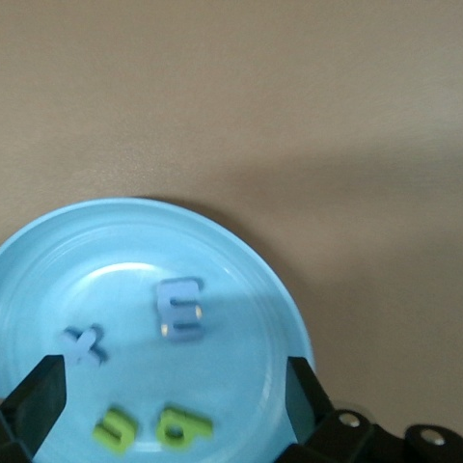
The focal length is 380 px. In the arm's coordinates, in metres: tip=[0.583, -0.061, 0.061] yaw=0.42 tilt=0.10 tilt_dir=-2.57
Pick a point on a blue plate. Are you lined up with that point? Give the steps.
Blue plate: pixel (85, 265)
Where the gripper would land: (189, 334)
Offset right in the picture ≈ -0.061 m
Offset up in the picture ≈ 0.040 m
Picture right, in the arm's axes = (cos(yaw), sin(yaw)) = (cos(0.42), sin(0.42)) = (0.913, 0.408)
Picture up, in the arm's axes = (-sin(yaw), cos(yaw)) = (-0.408, 0.913)
Move = offset right * picture right + offset up * picture up = -0.061 * (0.913, 0.408) + 0.040 * (-0.408, 0.913) = (-0.072, 0.012) m
Target = tip + move = (0.583, -0.061) + (-0.072, 0.012) = (0.511, -0.049) m
Distance to move = sqrt((-0.072)^2 + 0.012^2) = 0.073 m
Lined up (within 0.02 m)? 0.073 >= 0.02, so no
